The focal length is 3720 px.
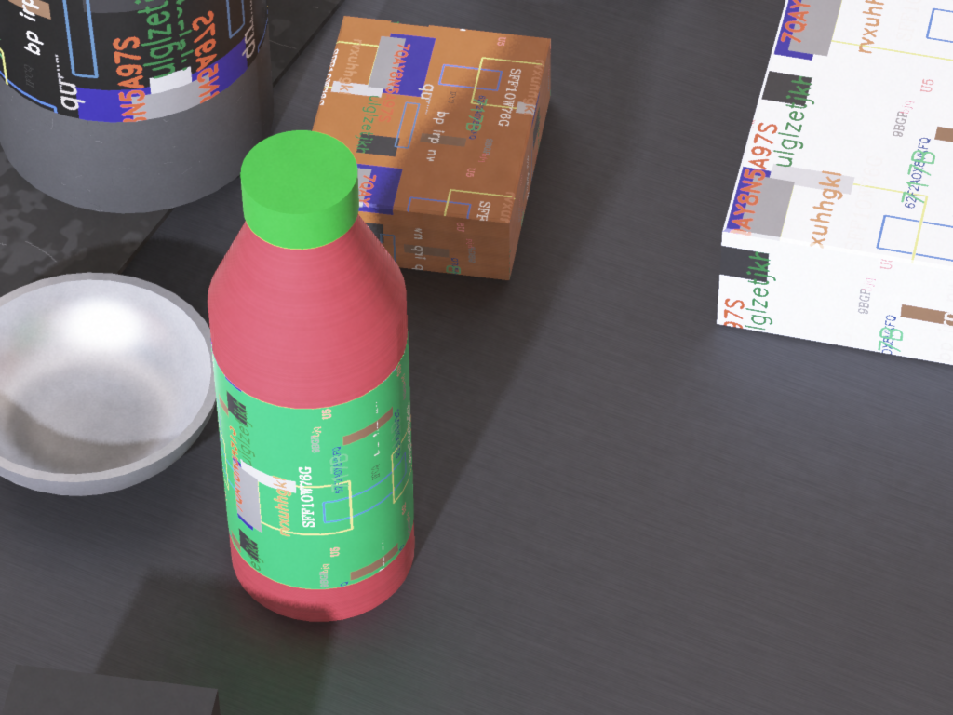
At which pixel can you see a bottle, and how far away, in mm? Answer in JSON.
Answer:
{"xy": [313, 388], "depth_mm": 976}

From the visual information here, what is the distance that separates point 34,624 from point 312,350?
0.460 feet

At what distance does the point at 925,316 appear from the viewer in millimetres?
1099

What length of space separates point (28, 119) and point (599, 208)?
0.178 metres

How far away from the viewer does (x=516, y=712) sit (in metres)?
1.030

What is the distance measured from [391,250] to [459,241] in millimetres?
23

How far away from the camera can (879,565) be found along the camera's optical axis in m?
1.063

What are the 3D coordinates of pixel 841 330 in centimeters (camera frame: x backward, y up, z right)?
(-111.2, 0.8, 10.9)

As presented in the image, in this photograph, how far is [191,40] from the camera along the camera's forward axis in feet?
3.636

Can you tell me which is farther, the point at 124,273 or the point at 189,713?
the point at 124,273

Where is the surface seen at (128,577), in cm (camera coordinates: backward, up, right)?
(-106.2, -6.3, -9.9)

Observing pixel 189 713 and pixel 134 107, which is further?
pixel 134 107

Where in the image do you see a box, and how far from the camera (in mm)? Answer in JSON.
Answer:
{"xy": [439, 138], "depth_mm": 1140}

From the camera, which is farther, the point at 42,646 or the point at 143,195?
the point at 143,195

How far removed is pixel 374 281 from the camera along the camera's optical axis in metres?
0.972

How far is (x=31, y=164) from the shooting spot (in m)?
1.154

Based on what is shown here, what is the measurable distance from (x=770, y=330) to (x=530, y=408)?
78mm

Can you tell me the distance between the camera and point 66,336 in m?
1.108

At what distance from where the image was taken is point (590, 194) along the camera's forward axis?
116.1 cm
